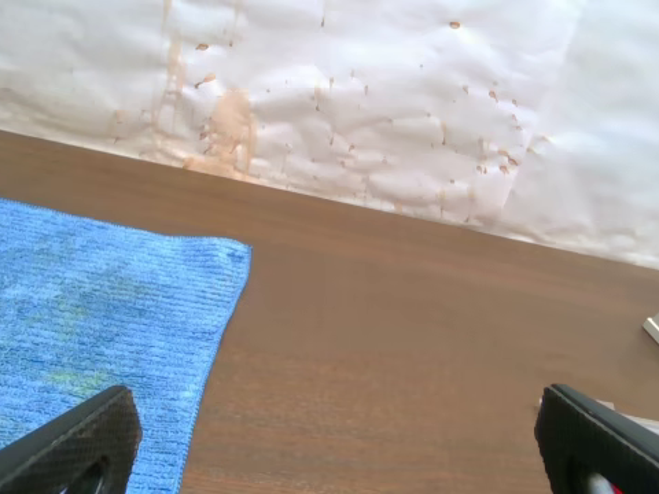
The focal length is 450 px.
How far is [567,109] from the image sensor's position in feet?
1.874

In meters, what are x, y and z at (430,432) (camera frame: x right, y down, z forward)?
(0.071, 0.131, 0.312)

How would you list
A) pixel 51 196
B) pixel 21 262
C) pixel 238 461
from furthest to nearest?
pixel 51 196
pixel 21 262
pixel 238 461

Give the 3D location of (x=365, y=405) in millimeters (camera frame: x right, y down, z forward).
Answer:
(26, 114, 321)

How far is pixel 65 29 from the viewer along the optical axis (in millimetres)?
535

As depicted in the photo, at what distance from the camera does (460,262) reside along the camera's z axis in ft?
1.786

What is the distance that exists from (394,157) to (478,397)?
346 mm

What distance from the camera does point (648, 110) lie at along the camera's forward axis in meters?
0.572

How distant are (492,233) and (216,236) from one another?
0.396 m

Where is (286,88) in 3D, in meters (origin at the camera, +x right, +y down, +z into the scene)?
(-0.054, -0.200, 0.562)

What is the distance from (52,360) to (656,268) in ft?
2.544

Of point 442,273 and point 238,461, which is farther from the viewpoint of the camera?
point 442,273

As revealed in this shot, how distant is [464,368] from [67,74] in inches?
22.71

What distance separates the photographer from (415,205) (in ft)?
2.064

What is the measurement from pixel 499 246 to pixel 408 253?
15.6cm

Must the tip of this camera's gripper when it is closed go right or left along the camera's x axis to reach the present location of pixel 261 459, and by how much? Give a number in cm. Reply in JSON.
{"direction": "left", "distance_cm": 4.1}

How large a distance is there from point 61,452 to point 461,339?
38.1 centimetres

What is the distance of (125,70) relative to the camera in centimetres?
55.4

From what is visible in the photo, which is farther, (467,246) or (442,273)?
(467,246)

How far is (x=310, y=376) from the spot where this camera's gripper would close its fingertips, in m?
0.243

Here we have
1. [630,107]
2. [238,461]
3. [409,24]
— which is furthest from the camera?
[630,107]

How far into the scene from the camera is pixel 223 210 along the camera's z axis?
52.2 cm

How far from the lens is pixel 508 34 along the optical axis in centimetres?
53.4

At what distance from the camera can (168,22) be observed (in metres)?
0.531

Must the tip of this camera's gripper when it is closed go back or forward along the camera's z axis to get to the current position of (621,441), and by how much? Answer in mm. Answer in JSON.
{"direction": "back", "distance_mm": 28}

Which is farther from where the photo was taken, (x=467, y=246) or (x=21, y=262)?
(x=467, y=246)

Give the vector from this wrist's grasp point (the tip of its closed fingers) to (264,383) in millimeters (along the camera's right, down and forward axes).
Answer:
(-46, 61, 220)
